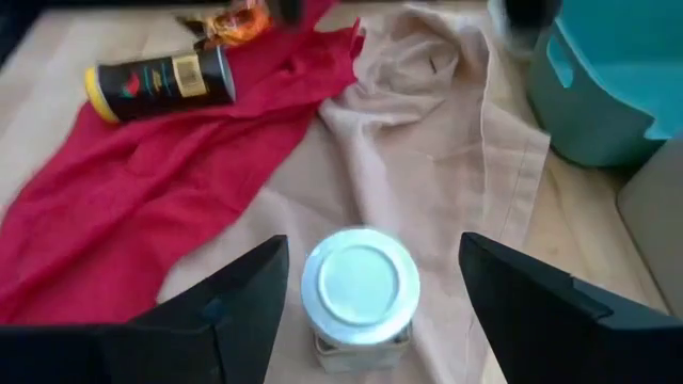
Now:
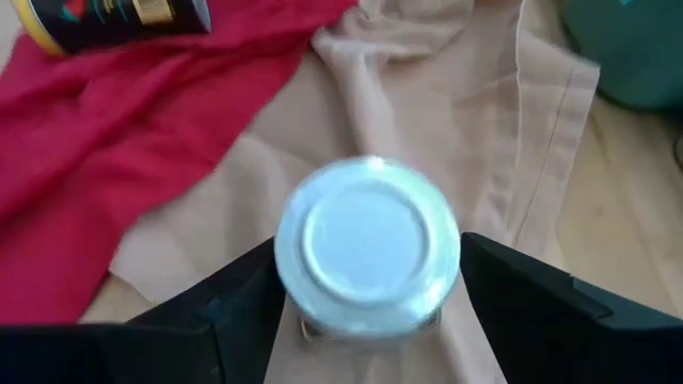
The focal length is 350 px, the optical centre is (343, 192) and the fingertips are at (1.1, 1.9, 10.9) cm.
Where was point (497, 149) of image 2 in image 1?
[469, 203]
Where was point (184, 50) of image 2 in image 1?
[214, 119]
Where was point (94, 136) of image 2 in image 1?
[143, 190]
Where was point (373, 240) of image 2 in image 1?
[366, 284]
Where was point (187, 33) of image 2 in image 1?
[217, 105]
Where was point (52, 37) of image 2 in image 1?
[112, 110]
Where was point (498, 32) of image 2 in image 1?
[469, 107]
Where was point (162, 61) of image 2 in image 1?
[197, 128]
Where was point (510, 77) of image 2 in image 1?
[477, 145]
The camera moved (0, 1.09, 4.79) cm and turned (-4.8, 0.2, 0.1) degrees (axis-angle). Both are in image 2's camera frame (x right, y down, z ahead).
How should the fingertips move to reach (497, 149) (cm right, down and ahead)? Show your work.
In image 1: (469, 203)
Lens distortion: small
Without the rotation = (469, 203) rotated by (4.8, -0.2, -0.1) degrees = (468, 173)
Disparity in x = 468 - 497 = -29 px
Pixels from centre = 468 - 343 = 125 px
Depth = (focal length × move right - pixels from centre × move ahead) / disparity = (350 × 0 - 125 × 4.79) / (-29) = (0 - 598.75) / (-29) = -598.75 / (-29) = 20.6 cm
Right of the camera = (x - centre x) × depth / focal length = (497 - 343) × 20.6 / 350 = 9.1 cm
Down from the camera = (y - centre y) × depth / focal length = (149 - 192) × 20.6 / 350 = -2.5 cm
From the fingertips = (right, down, depth) - fingertips = (9.1, -2.5, 20.6) - (1.1, 1.9, 10.9) = (8.0, -4.4, 9.7) cm
Is that point where the fingertips would close? no
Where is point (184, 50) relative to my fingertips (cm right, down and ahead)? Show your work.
In image 1: (214, 119)
Lens distortion: small
Without the rotation = (214, 119) rotated by (4.8, -0.2, -0.1) degrees = (210, 88)
Disparity in y = 88 - 50 = 38 px
Pixels from centre = 88 - 192 = -104 px
Depth = (focal length × move down - pixels from centre × move ahead) / disparity = (350 × 1.09 - (-104) × 4.79) / 38 = (381.5 - (-498.16)) / 38 = 879.66 / 38 = 23.1 cm
Right of the camera ≈ -10.7 cm
Down from the camera ≈ -9.5 cm
From the fingertips = (right, down, depth) - fingertips = (-10.7, -9.5, 23.1) - (1.1, 1.9, 10.9) = (-11.8, -11.4, 12.2) cm
Is that point where the fingertips would close? no
